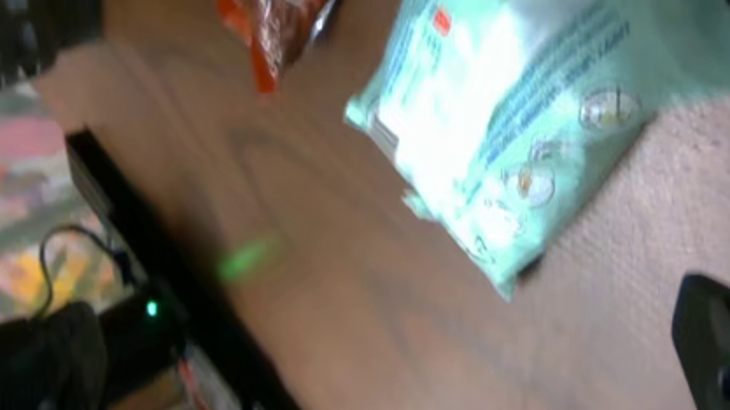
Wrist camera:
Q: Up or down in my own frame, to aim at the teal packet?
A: up
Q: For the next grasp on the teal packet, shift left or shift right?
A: right
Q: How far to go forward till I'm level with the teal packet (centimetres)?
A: ~3.3 cm
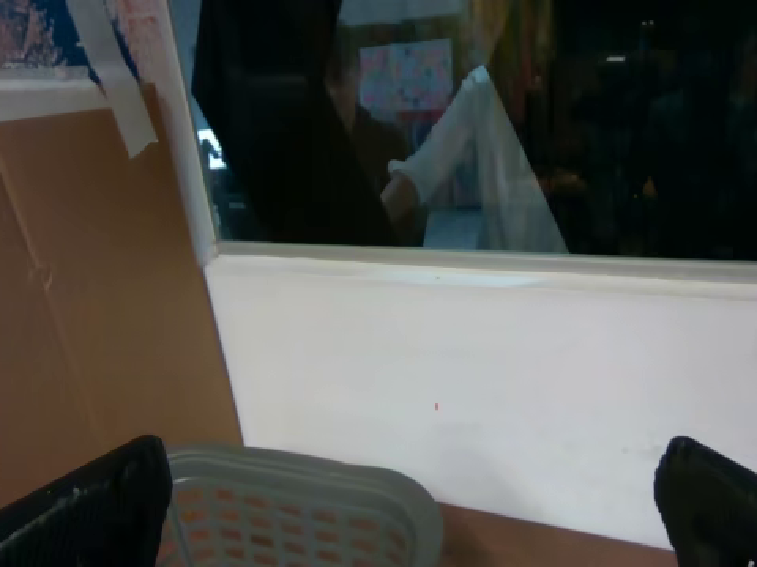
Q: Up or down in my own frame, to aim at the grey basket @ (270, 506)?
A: down
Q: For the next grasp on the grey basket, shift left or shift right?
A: left
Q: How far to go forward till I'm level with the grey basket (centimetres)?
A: ~25.1 cm
